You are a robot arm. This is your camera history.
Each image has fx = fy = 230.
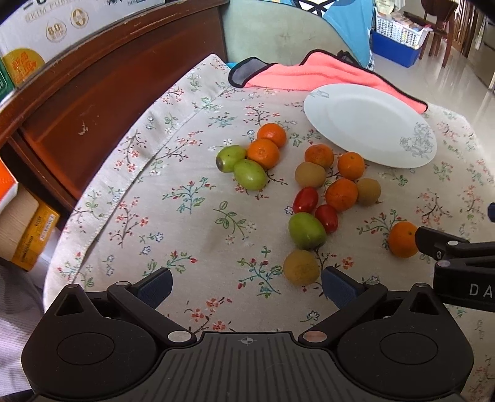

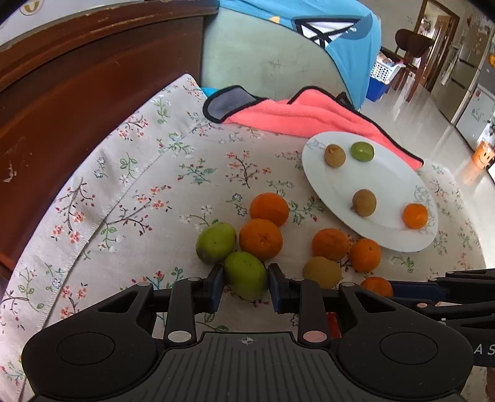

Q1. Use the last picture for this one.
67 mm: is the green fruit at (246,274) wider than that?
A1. No

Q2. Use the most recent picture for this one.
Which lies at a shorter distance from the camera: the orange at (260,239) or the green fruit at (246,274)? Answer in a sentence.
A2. Looking at the orange at (260,239) and the green fruit at (246,274), the camera sits closer to the green fruit.

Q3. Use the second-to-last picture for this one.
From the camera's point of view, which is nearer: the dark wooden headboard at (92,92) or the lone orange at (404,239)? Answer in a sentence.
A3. For the dark wooden headboard at (92,92) versus the lone orange at (404,239), closer to the camera is the lone orange.

